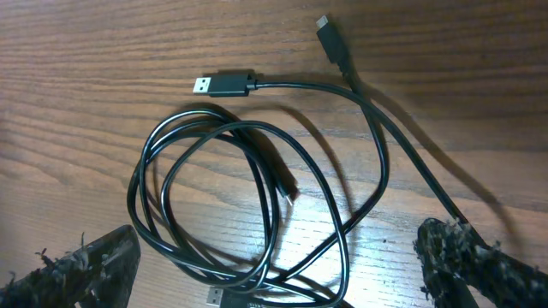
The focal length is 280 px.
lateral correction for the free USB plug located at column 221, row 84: Left.
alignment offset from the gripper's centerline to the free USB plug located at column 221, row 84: 33 millimetres to the left and 37 millimetres up.
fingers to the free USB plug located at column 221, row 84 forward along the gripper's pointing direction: 110 millimetres.
